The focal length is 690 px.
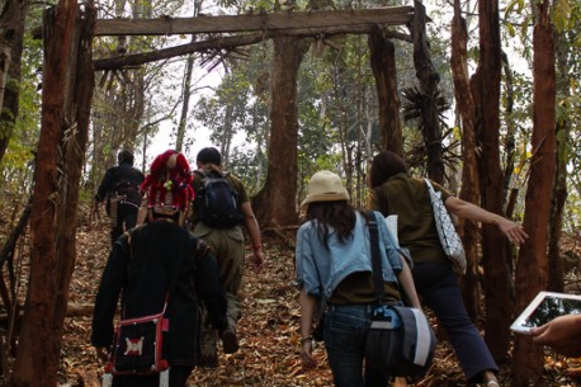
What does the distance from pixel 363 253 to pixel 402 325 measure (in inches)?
19.4

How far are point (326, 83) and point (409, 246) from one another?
1392 centimetres

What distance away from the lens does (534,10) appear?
258 inches

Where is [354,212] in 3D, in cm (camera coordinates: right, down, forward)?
(40, 12, 440)

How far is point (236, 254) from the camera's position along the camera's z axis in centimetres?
647

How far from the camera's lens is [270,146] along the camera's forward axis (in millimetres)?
13485

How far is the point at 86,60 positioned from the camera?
5.92 meters

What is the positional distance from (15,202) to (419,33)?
6.25m

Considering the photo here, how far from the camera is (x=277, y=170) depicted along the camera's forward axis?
13.2m

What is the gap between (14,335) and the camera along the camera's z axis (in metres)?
6.36

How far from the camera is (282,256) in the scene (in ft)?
39.5

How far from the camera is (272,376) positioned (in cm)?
683

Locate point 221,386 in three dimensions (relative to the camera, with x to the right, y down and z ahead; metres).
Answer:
(-0.67, 1.86, 6.63)

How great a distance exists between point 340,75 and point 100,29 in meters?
11.5

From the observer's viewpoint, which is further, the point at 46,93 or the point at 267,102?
the point at 267,102

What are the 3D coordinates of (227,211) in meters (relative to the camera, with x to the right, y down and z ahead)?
(-0.58, 0.16, 6.34)

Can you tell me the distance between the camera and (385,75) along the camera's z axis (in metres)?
8.09

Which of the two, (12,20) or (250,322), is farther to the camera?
(250,322)

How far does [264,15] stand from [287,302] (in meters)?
3.94

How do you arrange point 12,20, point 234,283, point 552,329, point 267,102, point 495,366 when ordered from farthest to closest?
1. point 267,102
2. point 234,283
3. point 495,366
4. point 12,20
5. point 552,329

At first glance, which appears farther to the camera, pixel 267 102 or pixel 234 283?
pixel 267 102

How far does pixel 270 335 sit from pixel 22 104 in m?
6.82

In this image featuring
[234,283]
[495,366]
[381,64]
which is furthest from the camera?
[381,64]
